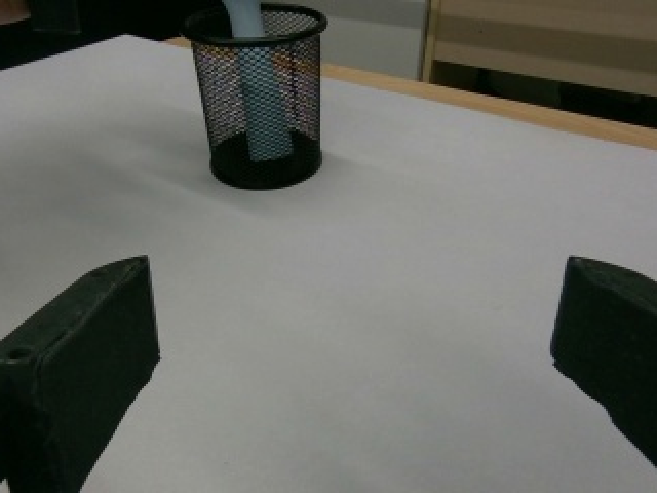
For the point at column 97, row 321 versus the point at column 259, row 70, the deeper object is the point at column 259, row 70.
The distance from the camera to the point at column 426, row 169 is 0.326 metres.
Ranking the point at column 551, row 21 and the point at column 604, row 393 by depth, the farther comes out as the point at column 551, row 21.
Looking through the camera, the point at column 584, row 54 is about 1.235 metres away.
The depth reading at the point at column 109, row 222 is 0.278 metres.
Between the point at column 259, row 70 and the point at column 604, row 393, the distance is 0.233 metres.
